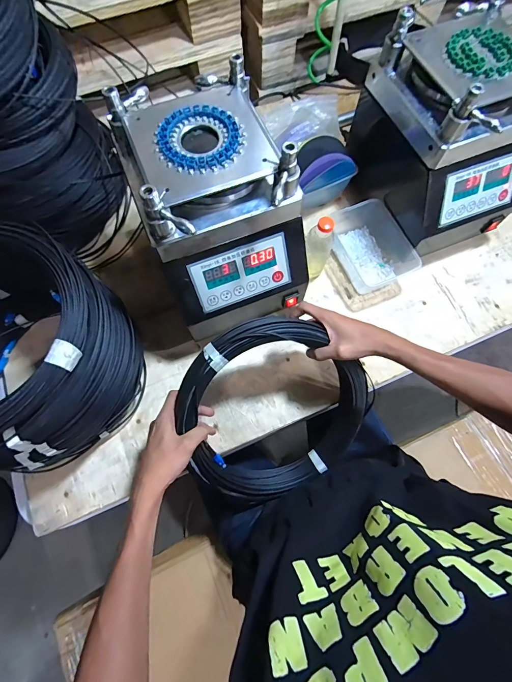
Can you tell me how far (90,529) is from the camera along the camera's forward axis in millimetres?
1209

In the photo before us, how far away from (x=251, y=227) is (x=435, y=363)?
0.311m

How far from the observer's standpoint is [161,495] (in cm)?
40.8

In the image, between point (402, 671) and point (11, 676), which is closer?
point (402, 671)

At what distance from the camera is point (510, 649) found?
16.5cm

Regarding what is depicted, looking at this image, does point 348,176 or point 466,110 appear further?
point 348,176

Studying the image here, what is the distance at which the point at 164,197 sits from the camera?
38.9 cm

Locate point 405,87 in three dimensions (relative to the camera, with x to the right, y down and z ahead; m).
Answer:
(0.234, -0.397, 0.501)

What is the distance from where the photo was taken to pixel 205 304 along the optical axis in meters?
0.503

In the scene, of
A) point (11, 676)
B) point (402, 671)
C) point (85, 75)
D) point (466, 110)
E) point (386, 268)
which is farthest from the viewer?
point (11, 676)

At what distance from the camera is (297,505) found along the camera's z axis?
456 mm

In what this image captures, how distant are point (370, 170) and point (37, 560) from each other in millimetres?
1644

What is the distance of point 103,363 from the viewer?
0.433 metres

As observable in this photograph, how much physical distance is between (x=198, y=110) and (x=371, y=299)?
44.1 cm

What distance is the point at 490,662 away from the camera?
0.539 ft

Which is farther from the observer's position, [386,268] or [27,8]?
[386,268]

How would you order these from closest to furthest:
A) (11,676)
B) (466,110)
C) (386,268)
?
(466,110), (386,268), (11,676)

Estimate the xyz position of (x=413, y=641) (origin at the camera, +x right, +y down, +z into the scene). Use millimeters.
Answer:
(94, 179, 191)

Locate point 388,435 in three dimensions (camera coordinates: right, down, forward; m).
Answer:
(0.264, 0.190, 0.641)

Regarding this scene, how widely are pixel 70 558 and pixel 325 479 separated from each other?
119.2 centimetres

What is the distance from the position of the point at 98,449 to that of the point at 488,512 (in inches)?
21.68

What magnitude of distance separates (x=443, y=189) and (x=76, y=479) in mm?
776

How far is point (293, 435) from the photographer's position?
1218mm
